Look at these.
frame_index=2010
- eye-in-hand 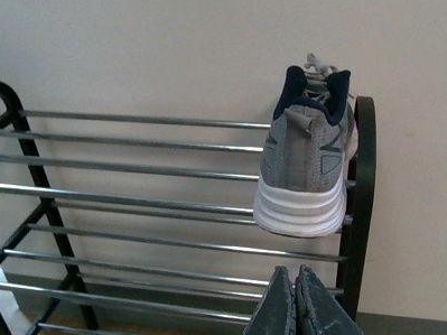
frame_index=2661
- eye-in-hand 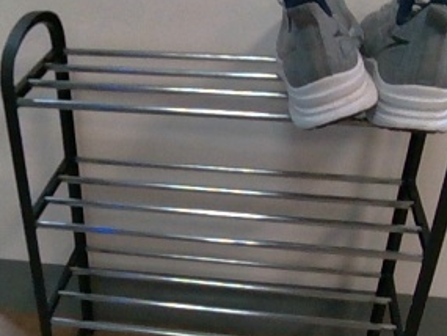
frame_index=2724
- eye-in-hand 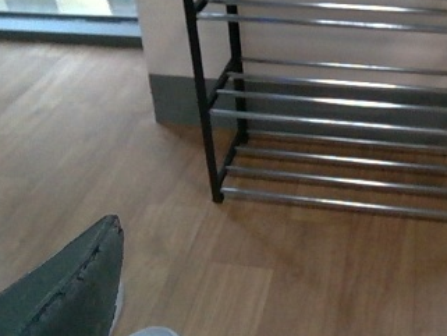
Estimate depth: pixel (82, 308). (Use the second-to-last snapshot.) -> 96.6 cm
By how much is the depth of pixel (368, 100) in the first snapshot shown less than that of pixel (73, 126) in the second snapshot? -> 40.4 cm
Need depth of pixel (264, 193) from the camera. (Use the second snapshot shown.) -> 87.5 cm
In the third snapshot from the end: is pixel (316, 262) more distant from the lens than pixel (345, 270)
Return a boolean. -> True
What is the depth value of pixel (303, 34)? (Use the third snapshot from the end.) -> 52.1 cm
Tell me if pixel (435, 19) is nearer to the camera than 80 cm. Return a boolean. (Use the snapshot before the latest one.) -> True
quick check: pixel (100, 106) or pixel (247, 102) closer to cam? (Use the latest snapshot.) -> Pixel (247, 102)
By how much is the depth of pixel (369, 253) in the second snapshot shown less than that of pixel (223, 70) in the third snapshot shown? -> 16.9 cm
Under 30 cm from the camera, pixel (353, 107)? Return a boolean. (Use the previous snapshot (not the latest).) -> False
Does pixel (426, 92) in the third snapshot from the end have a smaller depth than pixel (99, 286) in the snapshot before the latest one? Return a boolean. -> True
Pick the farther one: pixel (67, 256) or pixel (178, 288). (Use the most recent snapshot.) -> Pixel (178, 288)
